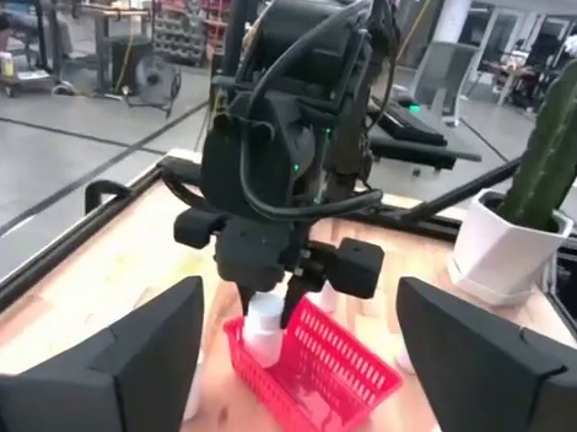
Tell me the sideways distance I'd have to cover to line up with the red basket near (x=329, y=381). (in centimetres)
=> Close to 4.9 centimetres to the right.
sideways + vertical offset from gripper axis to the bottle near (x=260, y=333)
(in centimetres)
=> Shift 1.6 centimetres to the left and 16.3 centimetres down.
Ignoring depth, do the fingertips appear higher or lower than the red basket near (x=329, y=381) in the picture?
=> The fingertips are higher in the picture.
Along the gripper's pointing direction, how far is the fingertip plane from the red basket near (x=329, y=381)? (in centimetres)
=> 20.6 centimetres from the fingertips.
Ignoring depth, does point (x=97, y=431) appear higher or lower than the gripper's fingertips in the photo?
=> Point (x=97, y=431) is lower in the photo.
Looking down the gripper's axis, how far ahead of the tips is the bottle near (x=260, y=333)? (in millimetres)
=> Still 213 millimetres.
